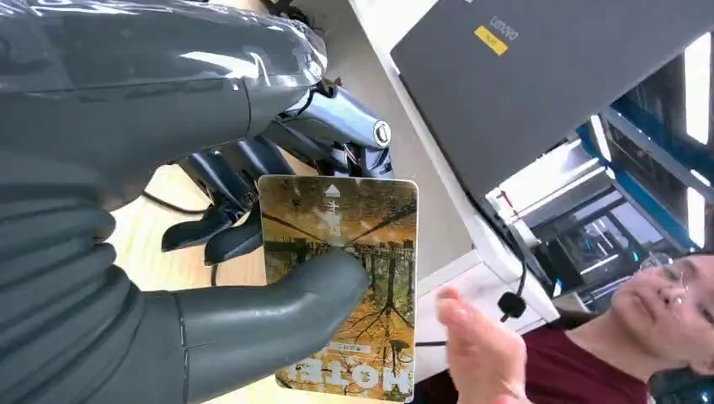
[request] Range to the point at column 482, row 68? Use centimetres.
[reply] about 41.6 centimetres
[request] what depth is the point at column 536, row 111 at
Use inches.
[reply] about 13.8 inches
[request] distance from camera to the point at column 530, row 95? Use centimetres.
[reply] about 36.1 centimetres
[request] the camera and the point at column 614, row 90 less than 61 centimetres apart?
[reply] yes
